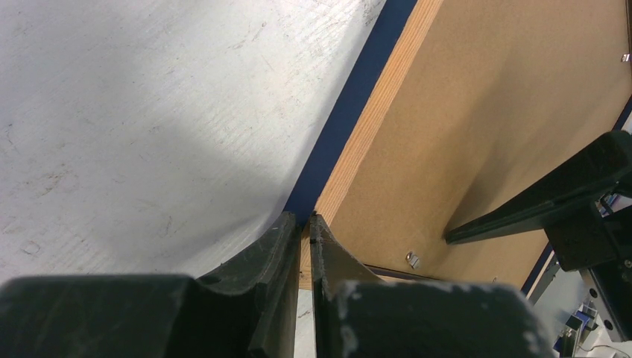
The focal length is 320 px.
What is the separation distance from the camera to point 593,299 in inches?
8.49

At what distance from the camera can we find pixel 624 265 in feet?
0.65

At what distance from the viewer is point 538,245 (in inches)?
16.56

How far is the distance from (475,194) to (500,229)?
42 mm

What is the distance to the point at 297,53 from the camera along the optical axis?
0.14m

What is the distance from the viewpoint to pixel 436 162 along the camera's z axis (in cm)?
21.2

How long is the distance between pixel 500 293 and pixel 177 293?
0.03 metres

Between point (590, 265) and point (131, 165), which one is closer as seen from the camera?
point (131, 165)

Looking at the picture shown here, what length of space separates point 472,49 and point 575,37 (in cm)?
15.0

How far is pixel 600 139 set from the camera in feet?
0.59

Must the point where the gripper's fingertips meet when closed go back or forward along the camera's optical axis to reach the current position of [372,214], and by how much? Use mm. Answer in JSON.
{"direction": "forward", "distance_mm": 42}

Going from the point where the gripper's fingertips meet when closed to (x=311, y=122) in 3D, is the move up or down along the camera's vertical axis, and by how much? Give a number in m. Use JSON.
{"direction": "up", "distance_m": 0.046}

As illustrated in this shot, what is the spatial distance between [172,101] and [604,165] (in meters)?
0.22

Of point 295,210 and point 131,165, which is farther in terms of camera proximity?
point 295,210

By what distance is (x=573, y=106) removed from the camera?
32.1 centimetres

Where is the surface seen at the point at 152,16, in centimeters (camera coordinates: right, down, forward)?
(-5.2, -5.3, 10.2)

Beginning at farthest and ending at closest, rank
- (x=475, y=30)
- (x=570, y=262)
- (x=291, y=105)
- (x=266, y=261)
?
(x=570, y=262)
(x=475, y=30)
(x=291, y=105)
(x=266, y=261)

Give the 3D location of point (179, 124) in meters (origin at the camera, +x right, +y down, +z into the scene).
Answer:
(-0.050, -0.022, 0.119)

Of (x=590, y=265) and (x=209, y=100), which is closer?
(x=209, y=100)

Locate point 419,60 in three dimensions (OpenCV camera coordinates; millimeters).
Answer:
(56, -66, 171)

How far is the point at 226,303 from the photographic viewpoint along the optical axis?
4.3cm

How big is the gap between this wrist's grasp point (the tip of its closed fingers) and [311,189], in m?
0.02

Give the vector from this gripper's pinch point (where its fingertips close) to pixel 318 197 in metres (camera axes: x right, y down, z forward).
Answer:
(0.007, -0.010, 0.007)

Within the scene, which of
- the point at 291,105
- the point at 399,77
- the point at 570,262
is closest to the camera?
the point at 291,105

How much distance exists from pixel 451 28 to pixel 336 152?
9.8 centimetres

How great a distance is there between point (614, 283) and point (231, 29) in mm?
268

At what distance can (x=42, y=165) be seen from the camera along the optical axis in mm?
99
